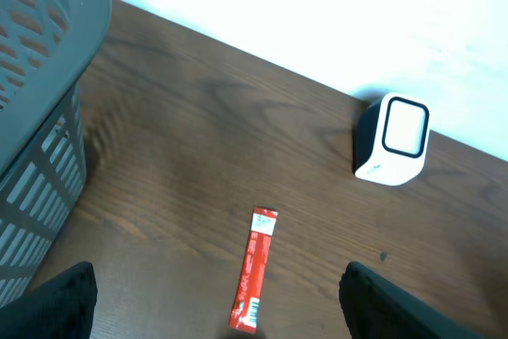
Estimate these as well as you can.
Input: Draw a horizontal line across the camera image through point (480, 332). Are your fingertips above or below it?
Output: above
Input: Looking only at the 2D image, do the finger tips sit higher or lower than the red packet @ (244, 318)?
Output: higher
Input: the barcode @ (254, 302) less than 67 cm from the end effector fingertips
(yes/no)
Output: yes
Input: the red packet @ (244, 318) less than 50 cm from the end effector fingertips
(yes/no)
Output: yes
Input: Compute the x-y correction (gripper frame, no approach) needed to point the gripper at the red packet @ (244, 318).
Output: right: 3.3 cm; down: 26.0 cm
